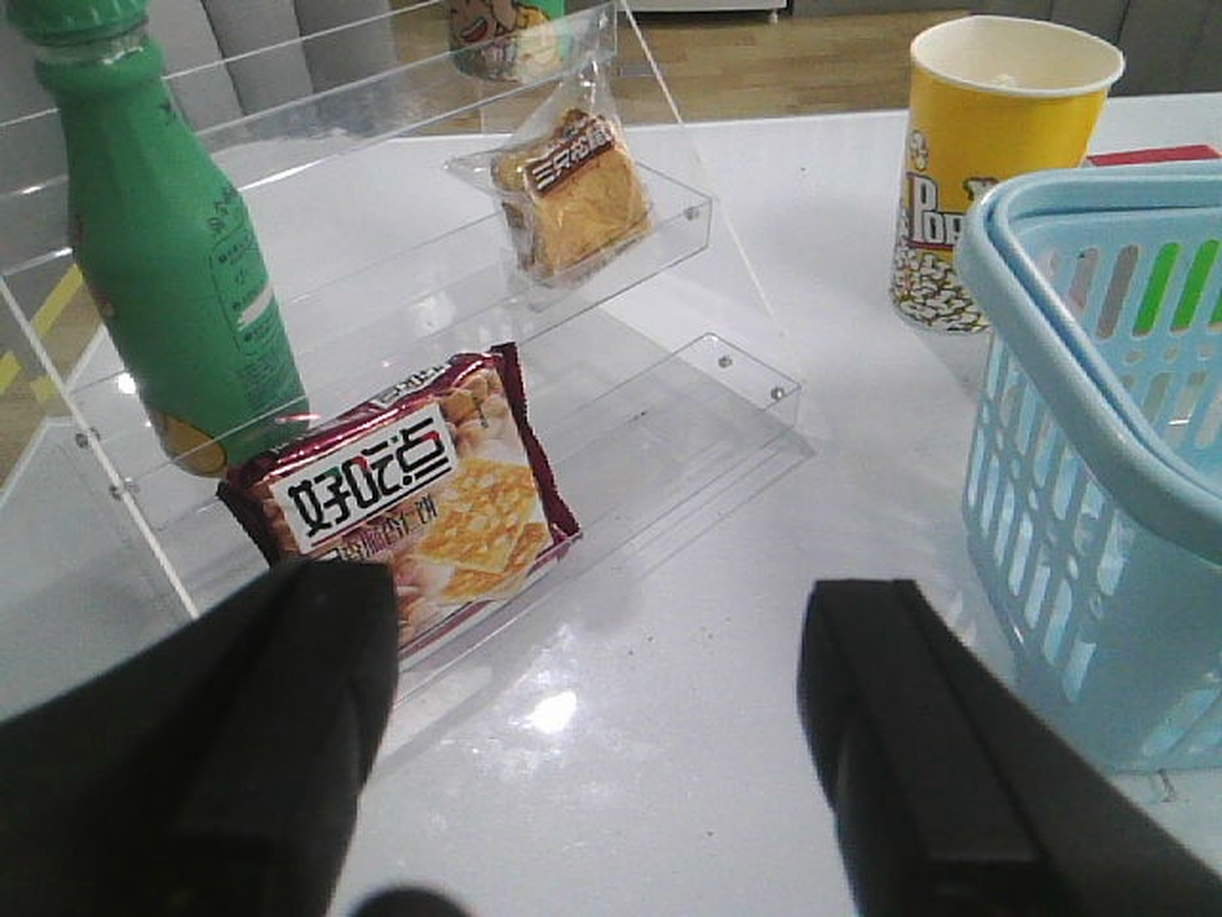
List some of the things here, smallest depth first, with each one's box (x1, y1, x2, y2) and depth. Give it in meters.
1. green bottle: [8, 0, 307, 476]; 0.347 m
2. light blue plastic basket: [957, 164, 1222, 770]; 0.353 m
3. maroon snack packet: [218, 344, 579, 655]; 0.427 m
4. clear wrapped brown snack: [449, 63, 651, 285]; 0.494 m
5. yellow paper cup: [892, 15, 1125, 332]; 0.524 m

